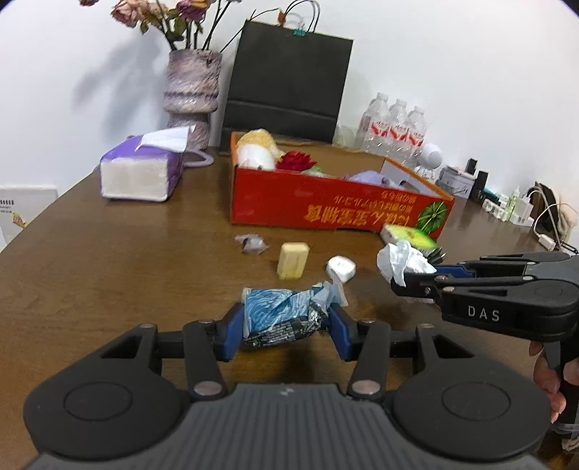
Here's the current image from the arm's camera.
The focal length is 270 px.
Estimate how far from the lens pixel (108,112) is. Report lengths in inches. 22 in
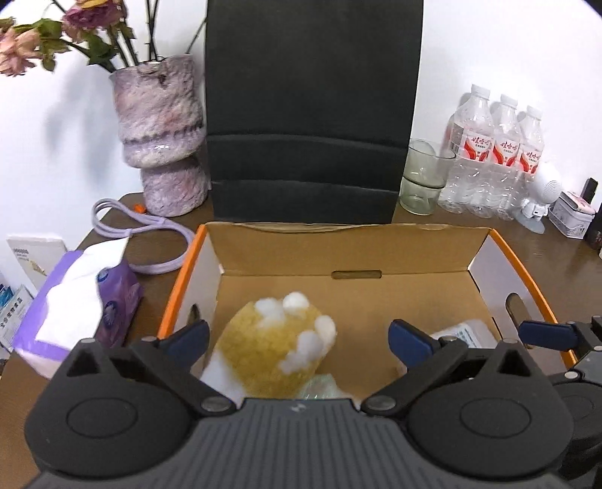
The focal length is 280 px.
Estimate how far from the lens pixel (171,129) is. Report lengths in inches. 12 in
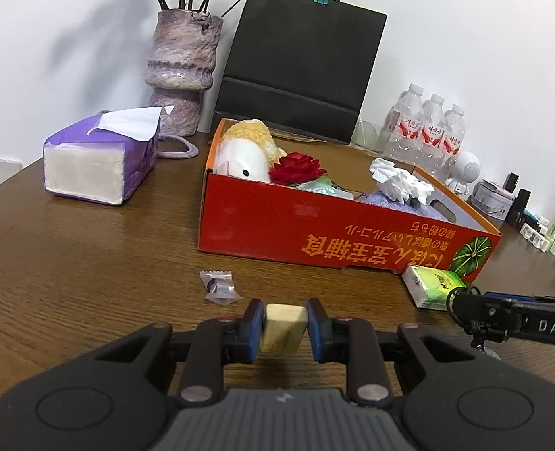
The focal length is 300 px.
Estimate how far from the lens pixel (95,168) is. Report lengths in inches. 10 in
